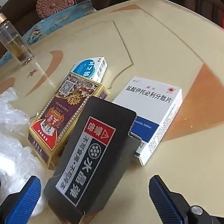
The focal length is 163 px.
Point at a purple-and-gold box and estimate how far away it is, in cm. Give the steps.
Position in the image: (67, 114)
Opposite edges: (37, 152), (91, 79)
Apparent size = √((91 - 37)² + (152 - 79)²) = 91 px
True size ≈ 10.1 cm
Distance = focal length × true size / apparent size = 163 × 10.1 / 91 = 18.1 cm
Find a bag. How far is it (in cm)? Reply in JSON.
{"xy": [3, 138], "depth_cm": 15.5}
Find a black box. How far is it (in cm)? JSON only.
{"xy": [94, 154], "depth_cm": 12.0}
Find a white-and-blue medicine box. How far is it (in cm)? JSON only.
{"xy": [151, 114], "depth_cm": 14.0}
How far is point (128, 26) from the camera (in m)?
0.325
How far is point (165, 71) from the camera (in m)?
0.193
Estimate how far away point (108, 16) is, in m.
0.446
